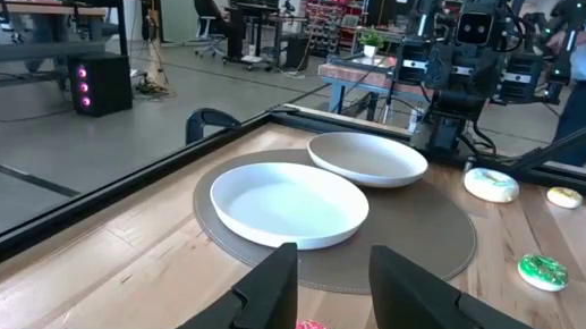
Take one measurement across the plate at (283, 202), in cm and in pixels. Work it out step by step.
Real size ≈ 19.4 cm
Edge pixels: (211, 199), (367, 212)
Apparent size = √((367 − 211)² + (212 − 199)²) = 157 px
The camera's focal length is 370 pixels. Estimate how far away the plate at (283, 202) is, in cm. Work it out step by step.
Distance = focal length × real size ÷ apparent size = 370 × 19.4 ÷ 157 = 45.7 cm
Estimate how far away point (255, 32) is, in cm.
486.8
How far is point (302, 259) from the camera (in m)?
0.40
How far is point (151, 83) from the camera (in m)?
3.94
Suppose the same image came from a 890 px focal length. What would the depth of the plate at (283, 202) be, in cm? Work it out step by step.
Distance = focal length × real size ÷ apparent size = 890 × 19.4 ÷ 157 = 110.0 cm
